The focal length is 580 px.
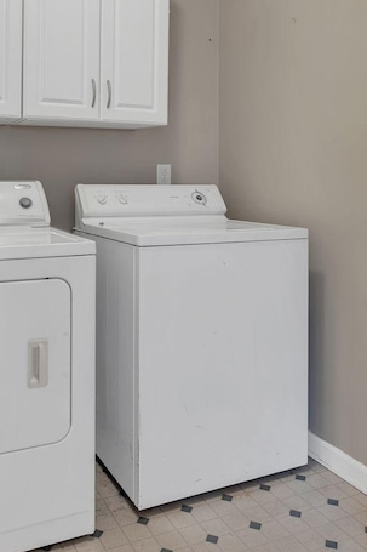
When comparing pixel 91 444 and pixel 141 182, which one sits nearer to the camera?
pixel 91 444

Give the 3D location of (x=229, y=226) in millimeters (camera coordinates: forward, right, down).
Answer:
(2404, 185, -215)

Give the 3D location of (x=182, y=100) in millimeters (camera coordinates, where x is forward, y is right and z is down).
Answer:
(2743, -5, -865)

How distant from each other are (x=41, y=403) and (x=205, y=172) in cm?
154

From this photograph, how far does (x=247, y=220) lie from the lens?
268cm

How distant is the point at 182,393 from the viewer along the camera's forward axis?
78.3 inches

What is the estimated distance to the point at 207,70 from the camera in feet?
9.16

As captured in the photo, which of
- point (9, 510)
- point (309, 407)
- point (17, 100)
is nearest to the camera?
point (9, 510)

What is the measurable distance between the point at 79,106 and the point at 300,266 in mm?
1041

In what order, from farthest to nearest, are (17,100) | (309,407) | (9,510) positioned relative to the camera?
(309,407) → (17,100) → (9,510)

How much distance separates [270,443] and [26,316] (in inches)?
41.3

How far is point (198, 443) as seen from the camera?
2.05 m

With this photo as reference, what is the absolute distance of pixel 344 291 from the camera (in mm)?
2181

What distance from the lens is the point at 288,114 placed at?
2.36m

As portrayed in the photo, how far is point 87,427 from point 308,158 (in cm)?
129

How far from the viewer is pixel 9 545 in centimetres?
175

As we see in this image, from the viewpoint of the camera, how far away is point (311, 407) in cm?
240

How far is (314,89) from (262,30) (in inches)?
18.3

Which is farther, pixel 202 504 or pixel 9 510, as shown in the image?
pixel 202 504

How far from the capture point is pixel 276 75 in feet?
7.91

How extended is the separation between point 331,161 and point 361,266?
0.40 metres

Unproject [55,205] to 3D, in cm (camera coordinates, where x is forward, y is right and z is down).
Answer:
(248, -57, -31)

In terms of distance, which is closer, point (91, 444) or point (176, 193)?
point (91, 444)
